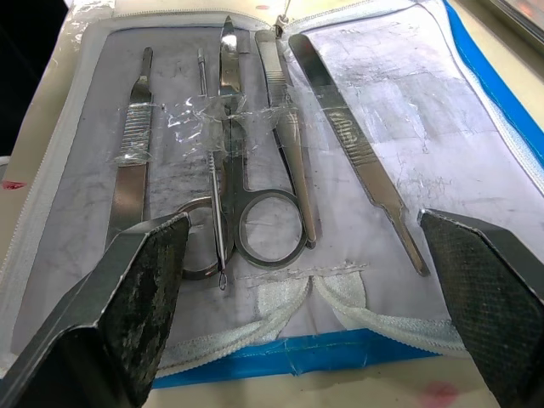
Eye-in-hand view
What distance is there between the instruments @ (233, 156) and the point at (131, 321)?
It comes to 6.6 centimeters.
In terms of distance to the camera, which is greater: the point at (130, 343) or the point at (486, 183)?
It's the point at (486, 183).
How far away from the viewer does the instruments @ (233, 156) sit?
I'd estimate 11.5 centimeters.
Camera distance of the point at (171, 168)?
The point at (171, 168) sits about 11.5 centimeters away.
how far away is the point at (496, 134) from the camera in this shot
It's 11.6 centimeters away.
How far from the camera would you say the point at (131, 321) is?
I'd estimate 6.3 centimeters.
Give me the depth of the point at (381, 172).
About 11.0 centimeters.
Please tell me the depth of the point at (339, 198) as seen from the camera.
10.7 centimeters or so.
